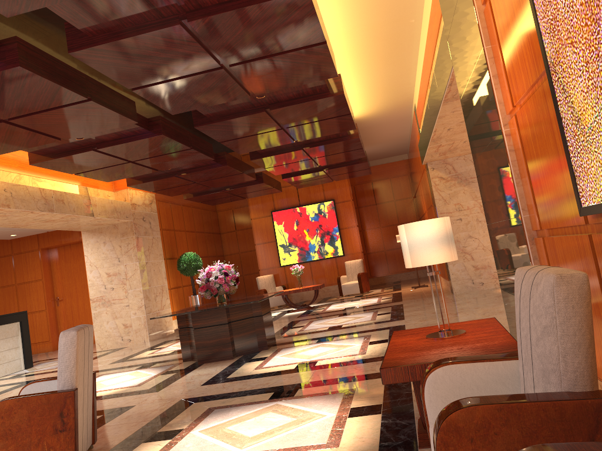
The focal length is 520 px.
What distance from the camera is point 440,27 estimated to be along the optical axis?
19.1 ft

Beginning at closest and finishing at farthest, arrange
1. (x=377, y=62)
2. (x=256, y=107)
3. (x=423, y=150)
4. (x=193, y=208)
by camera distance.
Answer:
(x=256, y=107) → (x=377, y=62) → (x=423, y=150) → (x=193, y=208)

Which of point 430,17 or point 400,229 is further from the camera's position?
point 430,17

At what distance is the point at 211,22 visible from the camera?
4431 mm

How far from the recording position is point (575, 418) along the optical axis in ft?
5.31

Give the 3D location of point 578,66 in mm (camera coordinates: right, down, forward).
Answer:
(1108, -554, 2079)

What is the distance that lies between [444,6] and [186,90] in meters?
2.90

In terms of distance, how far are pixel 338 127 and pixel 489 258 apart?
4.21 m

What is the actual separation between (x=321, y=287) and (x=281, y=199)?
13.8 feet

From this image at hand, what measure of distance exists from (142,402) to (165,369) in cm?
193

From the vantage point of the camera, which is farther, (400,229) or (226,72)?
(226,72)

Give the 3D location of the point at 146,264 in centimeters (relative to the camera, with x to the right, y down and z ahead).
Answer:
(-358, 139, 1209)

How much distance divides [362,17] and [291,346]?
4616 mm

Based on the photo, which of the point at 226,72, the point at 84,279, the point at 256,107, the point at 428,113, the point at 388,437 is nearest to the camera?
the point at 388,437

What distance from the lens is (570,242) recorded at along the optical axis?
2748 millimetres

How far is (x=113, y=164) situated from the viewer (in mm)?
8664

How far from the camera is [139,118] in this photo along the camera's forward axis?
23.8ft

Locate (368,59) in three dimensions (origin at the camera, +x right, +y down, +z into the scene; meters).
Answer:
(1.09, -2.34, 8.41)

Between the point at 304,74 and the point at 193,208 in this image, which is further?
the point at 193,208

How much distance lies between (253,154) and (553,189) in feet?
25.5

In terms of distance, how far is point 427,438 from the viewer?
301 cm

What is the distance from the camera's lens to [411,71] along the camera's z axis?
9.39m

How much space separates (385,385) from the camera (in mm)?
4420
